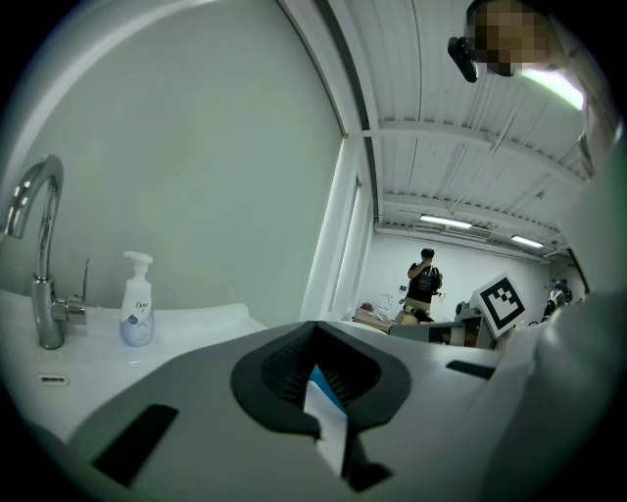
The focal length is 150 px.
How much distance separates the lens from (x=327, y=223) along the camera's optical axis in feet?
4.17

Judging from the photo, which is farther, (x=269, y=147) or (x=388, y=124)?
(x=388, y=124)

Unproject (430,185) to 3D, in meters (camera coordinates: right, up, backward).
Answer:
(2.000, 1.134, -2.028)

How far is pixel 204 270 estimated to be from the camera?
0.46 m

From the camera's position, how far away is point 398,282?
10.825 ft

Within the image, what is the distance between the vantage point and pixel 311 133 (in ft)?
2.89

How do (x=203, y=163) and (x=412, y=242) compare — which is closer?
(x=203, y=163)

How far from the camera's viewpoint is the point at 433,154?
1458mm

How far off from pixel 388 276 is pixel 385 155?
105.81 inches

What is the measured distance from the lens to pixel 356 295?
8.576ft

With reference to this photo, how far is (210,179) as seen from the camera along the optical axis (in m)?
0.42

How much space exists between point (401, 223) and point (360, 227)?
7.102ft

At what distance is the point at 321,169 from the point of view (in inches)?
43.61

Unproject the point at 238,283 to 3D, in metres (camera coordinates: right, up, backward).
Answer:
(-0.332, -0.141, -0.606)

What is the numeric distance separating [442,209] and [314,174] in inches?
105.38

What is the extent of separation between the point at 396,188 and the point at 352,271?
1834 mm

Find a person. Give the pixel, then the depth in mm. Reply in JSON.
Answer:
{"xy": [423, 285], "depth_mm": 1899}

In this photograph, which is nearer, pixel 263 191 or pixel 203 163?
pixel 203 163
